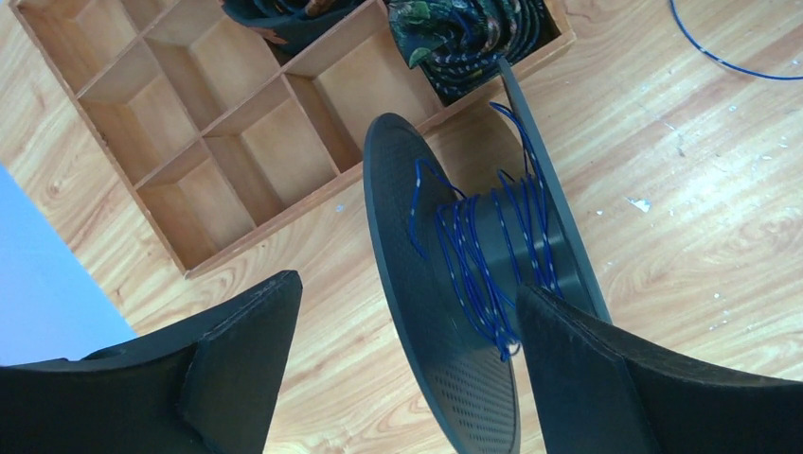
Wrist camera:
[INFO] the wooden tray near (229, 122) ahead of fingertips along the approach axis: 0.181 m
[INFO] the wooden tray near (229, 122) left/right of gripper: left
